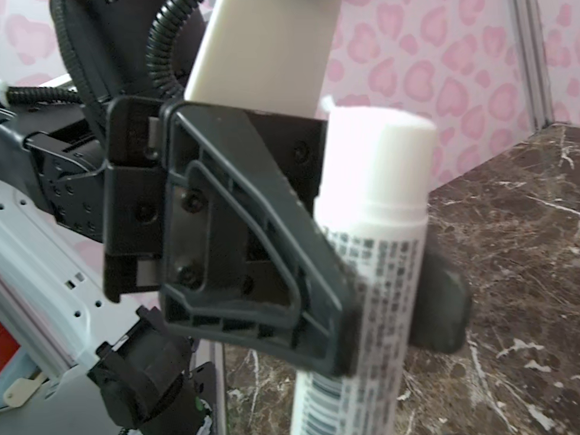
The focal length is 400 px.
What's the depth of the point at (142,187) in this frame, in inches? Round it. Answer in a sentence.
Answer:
In this image, the depth of the point at (142,187) is roughly 5 inches.
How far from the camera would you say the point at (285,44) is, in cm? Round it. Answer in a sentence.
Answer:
Looking through the camera, the point at (285,44) is about 14 centimeters away.
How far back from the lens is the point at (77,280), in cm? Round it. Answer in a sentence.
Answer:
From the viewpoint of this photo, the point at (77,280) is 41 centimeters away.
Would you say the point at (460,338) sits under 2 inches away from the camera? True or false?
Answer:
False.
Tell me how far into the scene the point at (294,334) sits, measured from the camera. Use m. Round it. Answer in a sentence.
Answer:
The distance from the camera to the point at (294,334) is 0.09 meters.
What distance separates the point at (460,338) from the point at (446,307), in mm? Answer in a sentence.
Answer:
The point at (460,338) and the point at (446,307) are 7 millimeters apart.
